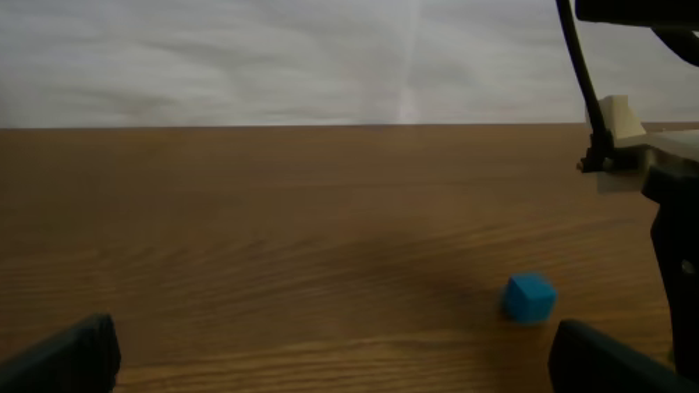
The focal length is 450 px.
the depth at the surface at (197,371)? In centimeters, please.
About 29.0 centimeters.
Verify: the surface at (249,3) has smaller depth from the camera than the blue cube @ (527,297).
No
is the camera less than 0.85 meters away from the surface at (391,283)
Yes
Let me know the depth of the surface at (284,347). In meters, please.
The depth is 0.314 meters.
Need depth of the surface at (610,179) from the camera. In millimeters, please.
256 millimeters from the camera.
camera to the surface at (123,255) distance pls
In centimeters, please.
It's 37.5 centimeters away.
